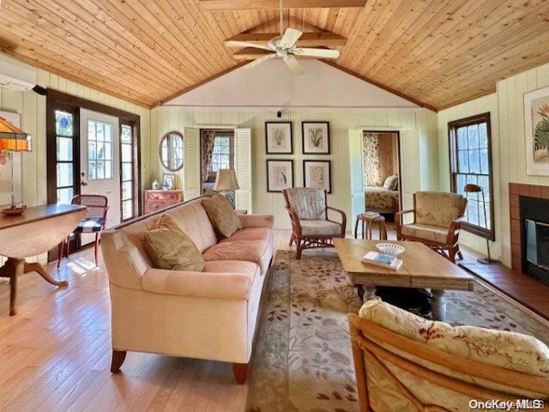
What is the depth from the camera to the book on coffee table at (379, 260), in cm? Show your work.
Edges: (363, 256), (402, 265)
Physical span parallel to the image plane ≈ 32.6 cm
Span in pixels = sqrt((402 - 363)^2 + (265 - 256)^2) = 40 px
Focal length ≈ 290 px
Distance = focal length * physical span / span in pixels = 290 * 32.6 / 40 = 236.3 cm
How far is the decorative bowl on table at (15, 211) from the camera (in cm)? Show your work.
Edges: (1, 211), (25, 209)
Physical span parallel to the image plane ≈ 23.3 cm
Span in pixels = sqrt((25 - 1)^2 + (211 - 209)^2) = 24 px
Distance = focal length * physical span / span in pixels = 290 * 23.3 / 24 = 281.5 cm
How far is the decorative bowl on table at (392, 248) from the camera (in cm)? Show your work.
Edges: (375, 245), (404, 251)
Physical span parallel to the image plane ≈ 27.4 cm
Span in pixels = sqrt((404 - 375)^2 + (251 - 245)^2) = 30 px
Distance = focal length * physical span / span in pixels = 290 * 27.4 / 30 = 264.9 cm
